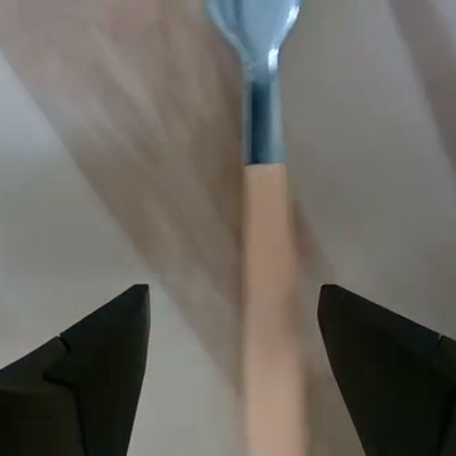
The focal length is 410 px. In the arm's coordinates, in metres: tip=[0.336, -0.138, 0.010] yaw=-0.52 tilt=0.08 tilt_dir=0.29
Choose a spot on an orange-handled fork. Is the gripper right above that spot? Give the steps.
Orange-handled fork: at (267, 291)
Where the gripper would land: (232, 291)
Error right in the image ≈ 0.009 m
Error up in the image ≈ 0.003 m
Image right, in the arm's axes = (cos(yaw), sin(yaw)) = (cos(-0.52), sin(-0.52)) = (0.868, -0.497)
Image up, in the arm's axes = (-sin(yaw), cos(yaw)) = (0.497, 0.868)
Move = error right × image right + error up × image up = 0.009 × (0.868, -0.497) + 0.003 × (0.497, 0.868) = (0.009, -0.002) m
Goal = tip + move = (0.336, -0.138) + (0.009, -0.002) = (0.345, -0.140) m
Distance to move = √(0.009² + (-0.002)²) = 0.009 m
Lined up (within 0.02 m)? 0.009 < 0.02, so yes
